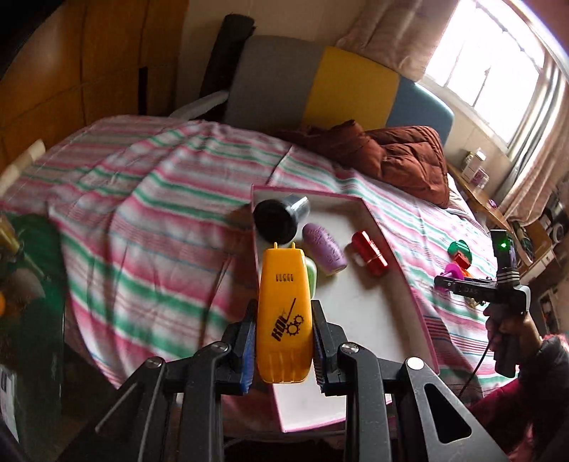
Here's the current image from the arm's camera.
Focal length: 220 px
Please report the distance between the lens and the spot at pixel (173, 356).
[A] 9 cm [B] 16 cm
B
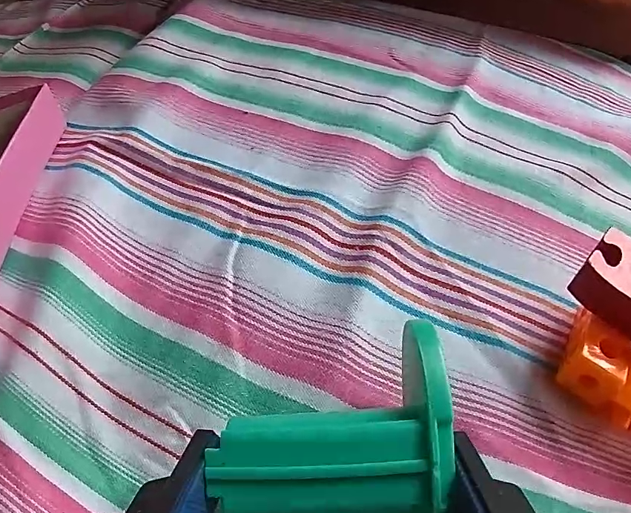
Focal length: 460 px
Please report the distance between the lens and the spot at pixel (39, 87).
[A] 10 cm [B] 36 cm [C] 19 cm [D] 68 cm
C
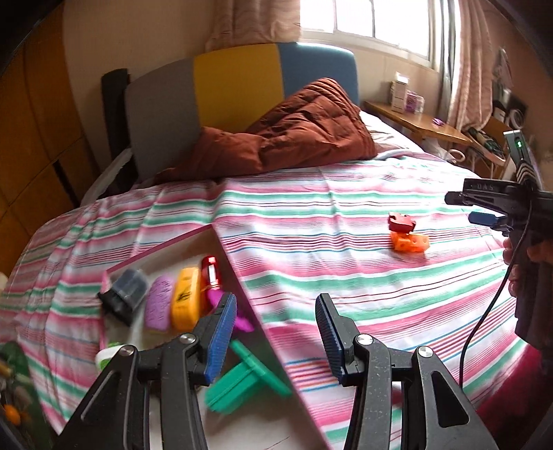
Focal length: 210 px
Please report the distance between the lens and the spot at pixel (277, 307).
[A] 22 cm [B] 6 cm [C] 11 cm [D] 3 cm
A
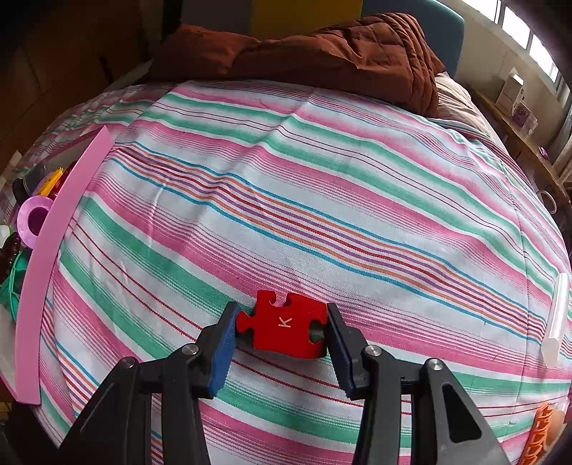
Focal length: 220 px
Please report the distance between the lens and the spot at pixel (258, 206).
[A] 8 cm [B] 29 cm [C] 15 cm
C
